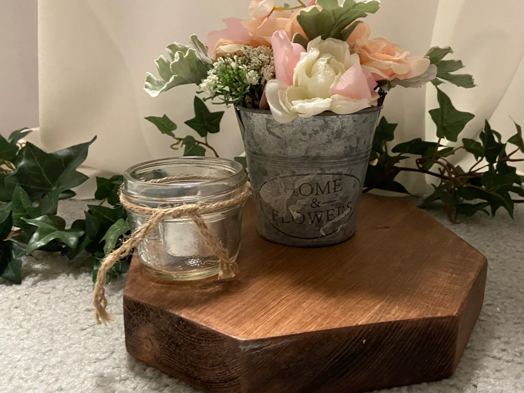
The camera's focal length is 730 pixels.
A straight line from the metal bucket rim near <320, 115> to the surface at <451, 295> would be 13 cm long.
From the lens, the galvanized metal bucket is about 45 cm away.
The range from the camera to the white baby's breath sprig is 43 cm.
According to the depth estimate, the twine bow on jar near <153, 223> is 40 cm from the camera.
